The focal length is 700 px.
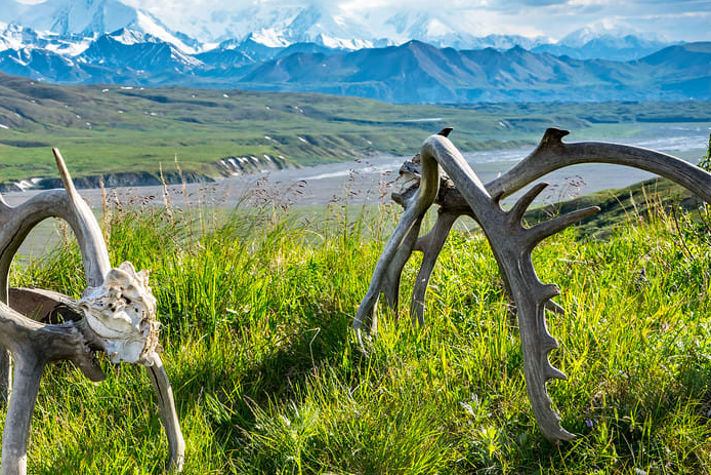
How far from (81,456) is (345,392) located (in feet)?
5.77

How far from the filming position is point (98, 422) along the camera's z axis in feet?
13.9

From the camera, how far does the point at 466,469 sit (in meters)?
4.21

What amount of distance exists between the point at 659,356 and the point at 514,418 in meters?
1.22

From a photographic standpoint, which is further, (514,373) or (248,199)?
(248,199)

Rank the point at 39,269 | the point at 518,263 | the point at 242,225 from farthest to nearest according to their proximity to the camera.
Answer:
the point at 242,225 → the point at 39,269 → the point at 518,263

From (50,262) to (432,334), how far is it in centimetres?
394

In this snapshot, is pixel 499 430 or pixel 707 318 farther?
pixel 707 318

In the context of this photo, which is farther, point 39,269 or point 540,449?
point 39,269

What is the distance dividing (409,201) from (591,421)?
1.94 metres

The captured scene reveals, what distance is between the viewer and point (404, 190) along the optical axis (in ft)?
18.2

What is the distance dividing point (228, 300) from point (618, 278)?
3.53 meters

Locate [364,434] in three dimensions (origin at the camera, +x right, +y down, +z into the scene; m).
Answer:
(0.04, 1.16, 4.19)

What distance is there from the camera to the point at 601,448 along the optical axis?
4.32 metres

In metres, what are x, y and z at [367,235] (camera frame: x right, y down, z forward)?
(0.12, -0.02, 8.56)

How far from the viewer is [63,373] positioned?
4.91m

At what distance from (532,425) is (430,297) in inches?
67.7

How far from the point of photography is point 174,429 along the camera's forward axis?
144 inches

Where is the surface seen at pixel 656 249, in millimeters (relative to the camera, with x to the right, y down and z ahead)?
(3006, 126, 7665)

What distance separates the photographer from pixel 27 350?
2914mm

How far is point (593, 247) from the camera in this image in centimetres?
823

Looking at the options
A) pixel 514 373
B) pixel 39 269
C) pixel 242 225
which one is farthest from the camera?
pixel 242 225

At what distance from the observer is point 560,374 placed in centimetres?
395
